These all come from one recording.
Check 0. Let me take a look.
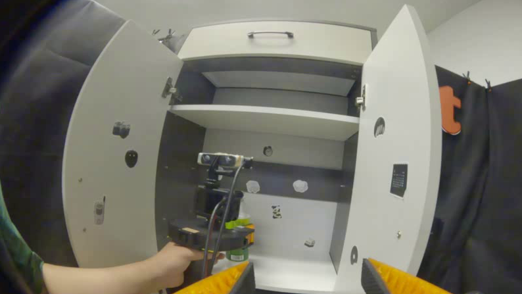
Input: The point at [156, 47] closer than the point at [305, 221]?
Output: Yep
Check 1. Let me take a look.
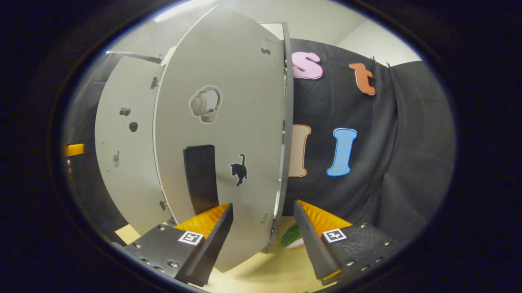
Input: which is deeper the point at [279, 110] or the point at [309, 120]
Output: The point at [309, 120]
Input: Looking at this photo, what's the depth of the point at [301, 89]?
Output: 608 millimetres
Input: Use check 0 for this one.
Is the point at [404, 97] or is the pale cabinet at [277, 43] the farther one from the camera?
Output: The pale cabinet at [277, 43]
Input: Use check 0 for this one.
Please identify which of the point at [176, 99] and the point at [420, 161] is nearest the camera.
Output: The point at [420, 161]
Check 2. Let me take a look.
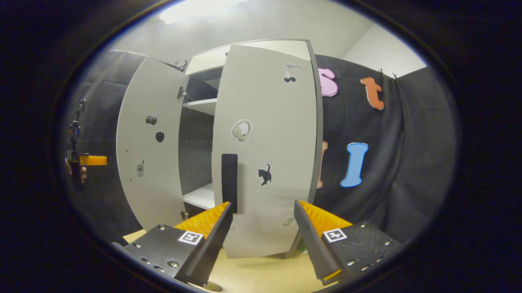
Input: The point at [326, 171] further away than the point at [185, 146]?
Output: Yep
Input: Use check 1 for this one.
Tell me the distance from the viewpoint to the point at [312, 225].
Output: 88 millimetres
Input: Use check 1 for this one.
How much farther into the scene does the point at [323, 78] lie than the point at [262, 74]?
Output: 357 millimetres
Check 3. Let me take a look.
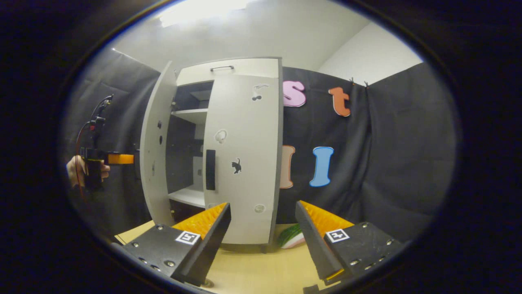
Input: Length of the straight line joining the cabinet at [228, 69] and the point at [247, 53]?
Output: 1679 millimetres
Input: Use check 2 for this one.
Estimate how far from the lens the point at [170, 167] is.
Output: 395 millimetres
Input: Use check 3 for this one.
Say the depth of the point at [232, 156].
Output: 455 millimetres
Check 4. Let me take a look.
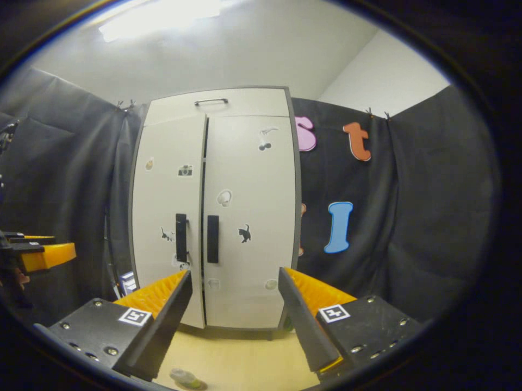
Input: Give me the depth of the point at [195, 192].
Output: 454 millimetres
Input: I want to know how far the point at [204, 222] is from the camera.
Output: 467 millimetres
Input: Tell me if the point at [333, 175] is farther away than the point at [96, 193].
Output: Yep
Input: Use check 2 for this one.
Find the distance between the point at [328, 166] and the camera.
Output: 705 millimetres
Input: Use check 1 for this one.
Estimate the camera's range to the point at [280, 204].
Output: 354 millimetres
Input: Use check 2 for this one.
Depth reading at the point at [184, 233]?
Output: 62 millimetres
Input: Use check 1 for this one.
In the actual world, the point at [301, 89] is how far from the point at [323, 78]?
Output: 169 millimetres
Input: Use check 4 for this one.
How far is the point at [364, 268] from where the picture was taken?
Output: 906 millimetres
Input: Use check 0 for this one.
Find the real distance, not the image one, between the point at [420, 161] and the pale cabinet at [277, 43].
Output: 461 millimetres
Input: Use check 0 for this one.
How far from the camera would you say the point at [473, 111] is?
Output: 641 millimetres
